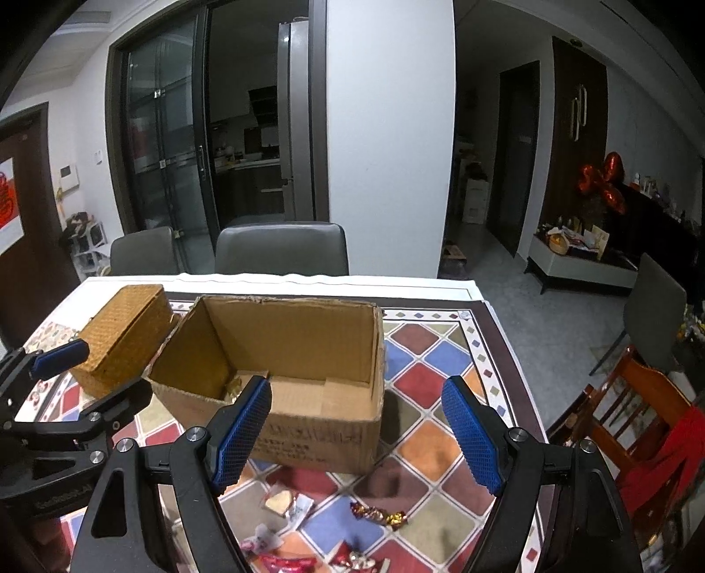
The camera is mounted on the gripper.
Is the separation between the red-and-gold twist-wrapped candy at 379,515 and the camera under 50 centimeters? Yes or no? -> yes
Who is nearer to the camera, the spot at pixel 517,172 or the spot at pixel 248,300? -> spot at pixel 248,300
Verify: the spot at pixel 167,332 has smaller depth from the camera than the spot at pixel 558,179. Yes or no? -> yes
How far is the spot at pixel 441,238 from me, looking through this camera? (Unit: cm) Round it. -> 135
